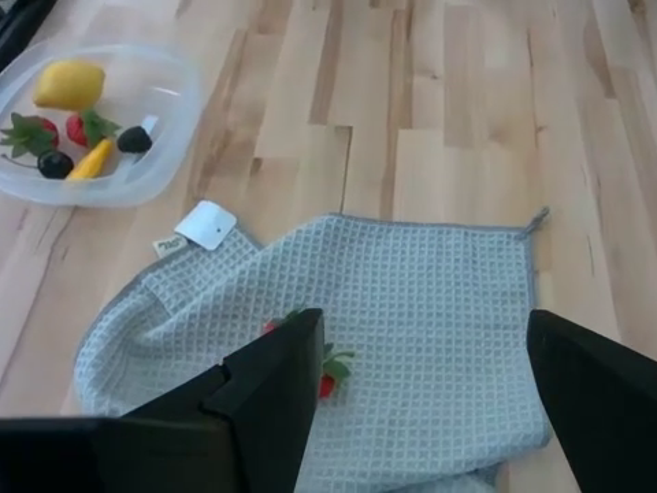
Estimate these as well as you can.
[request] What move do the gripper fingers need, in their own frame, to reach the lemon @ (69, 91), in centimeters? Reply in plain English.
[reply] About 29.7 cm left, 5.6 cm up and 32.1 cm forward.
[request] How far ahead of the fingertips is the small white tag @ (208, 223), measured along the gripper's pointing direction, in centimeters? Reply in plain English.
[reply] Roughly 24.9 cm ahead of the tips.
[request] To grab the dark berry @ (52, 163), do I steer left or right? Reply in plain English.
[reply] Left.
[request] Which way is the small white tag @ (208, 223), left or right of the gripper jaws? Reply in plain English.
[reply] Left for the small white tag @ (208, 223).
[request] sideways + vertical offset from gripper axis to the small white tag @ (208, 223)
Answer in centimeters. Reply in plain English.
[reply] Aligning the claw with the small white tag @ (208, 223) in the gripper frame takes 15.6 cm left and 4.7 cm down.
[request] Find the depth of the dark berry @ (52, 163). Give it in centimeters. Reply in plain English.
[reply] The camera is 36.7 cm from the dark berry @ (52, 163).
